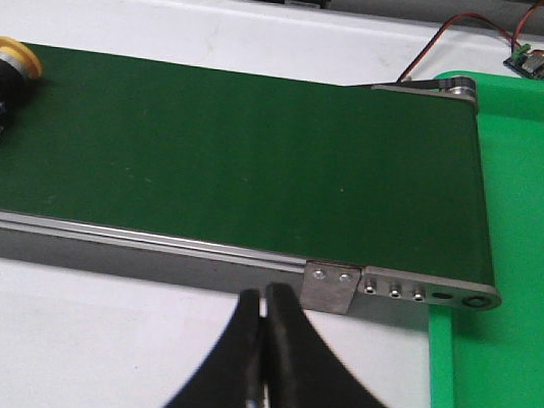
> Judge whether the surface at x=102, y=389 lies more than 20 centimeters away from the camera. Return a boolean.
true
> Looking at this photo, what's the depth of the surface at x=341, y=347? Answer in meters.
The depth is 0.339 meters.
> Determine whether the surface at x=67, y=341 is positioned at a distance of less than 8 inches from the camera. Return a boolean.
false
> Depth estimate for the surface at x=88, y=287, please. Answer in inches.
Roughly 13.9 inches.
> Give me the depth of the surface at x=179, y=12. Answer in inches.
20.5 inches from the camera.
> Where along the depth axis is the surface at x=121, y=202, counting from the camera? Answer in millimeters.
That's 310 millimeters.
